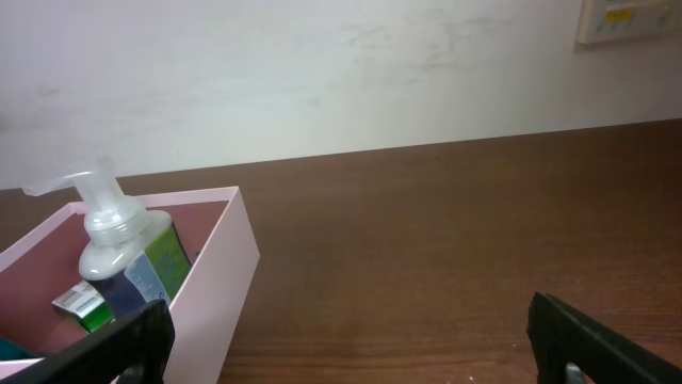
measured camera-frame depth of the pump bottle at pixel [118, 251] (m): 0.25
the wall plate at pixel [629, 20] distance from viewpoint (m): 0.50
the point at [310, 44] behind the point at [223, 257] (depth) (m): 0.24
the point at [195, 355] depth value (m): 0.24
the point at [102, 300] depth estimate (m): 0.32
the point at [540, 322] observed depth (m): 0.09
